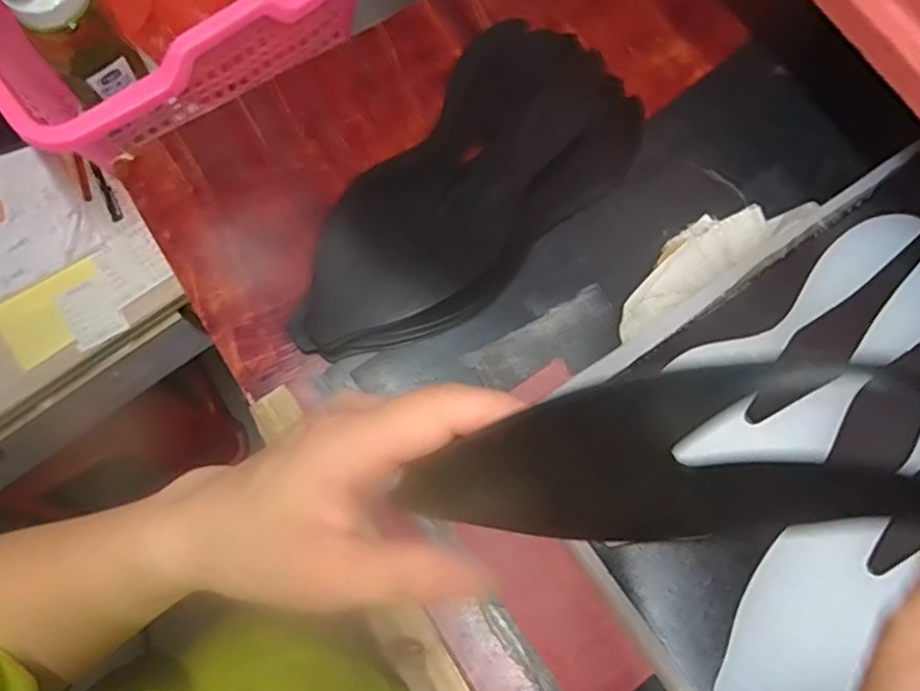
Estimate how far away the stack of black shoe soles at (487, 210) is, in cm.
47.8
